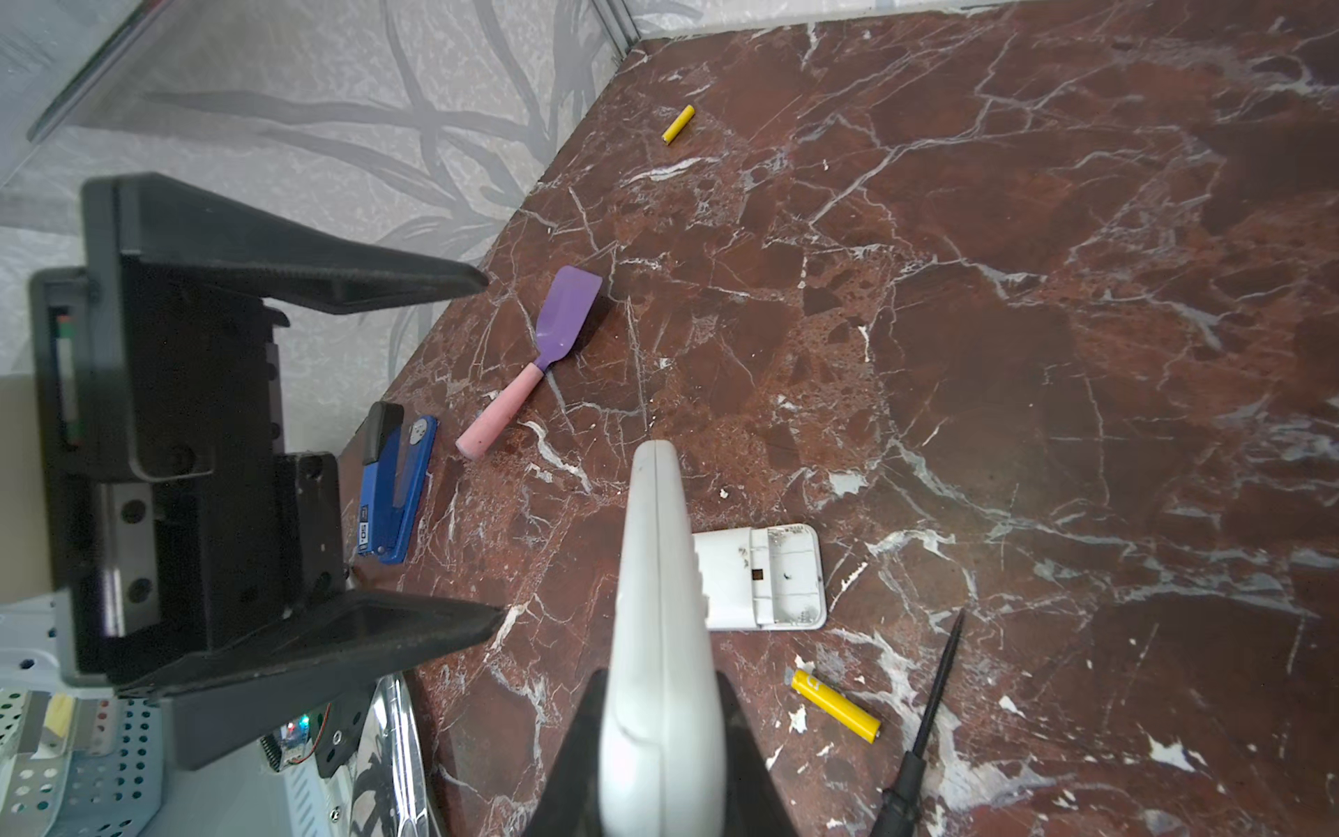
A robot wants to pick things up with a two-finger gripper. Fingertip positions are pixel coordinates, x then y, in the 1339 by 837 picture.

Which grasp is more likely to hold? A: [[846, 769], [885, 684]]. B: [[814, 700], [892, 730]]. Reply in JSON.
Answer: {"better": "A", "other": "finger_hits_object"}

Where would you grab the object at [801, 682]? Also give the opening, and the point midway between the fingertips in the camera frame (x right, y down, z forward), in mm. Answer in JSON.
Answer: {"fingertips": [[810, 727], [840, 665]], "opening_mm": 33, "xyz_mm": [90, 132, 244]}

